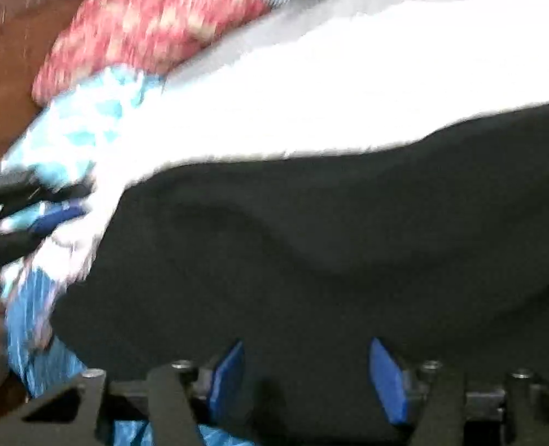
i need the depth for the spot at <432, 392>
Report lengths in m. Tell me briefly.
Depth: 0.076 m.
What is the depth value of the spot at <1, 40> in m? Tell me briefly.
Somewhere near 0.835 m.
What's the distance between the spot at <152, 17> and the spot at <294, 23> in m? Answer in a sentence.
It comes to 0.437 m.
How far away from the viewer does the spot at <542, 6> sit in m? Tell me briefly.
0.257 m, roughly.
